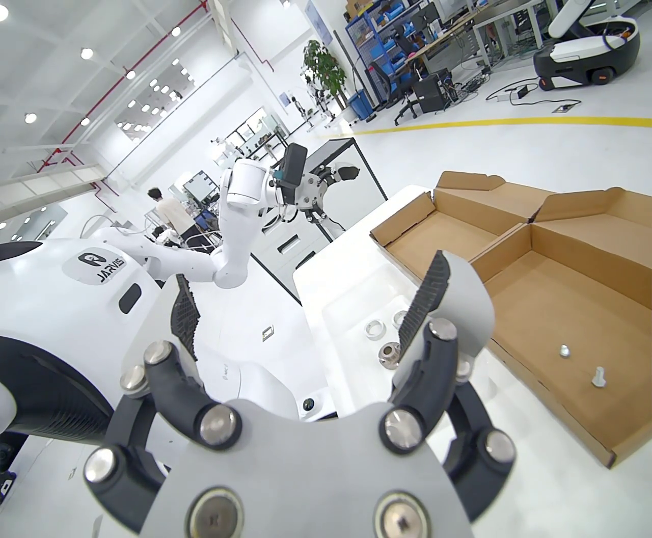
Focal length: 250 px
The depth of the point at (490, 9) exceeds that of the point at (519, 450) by 2310 millimetres.
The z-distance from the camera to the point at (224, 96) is 5324 millimetres.
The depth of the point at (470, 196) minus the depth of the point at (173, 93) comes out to -4673 millimetres.
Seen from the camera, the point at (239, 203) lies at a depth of 529 millimetres.
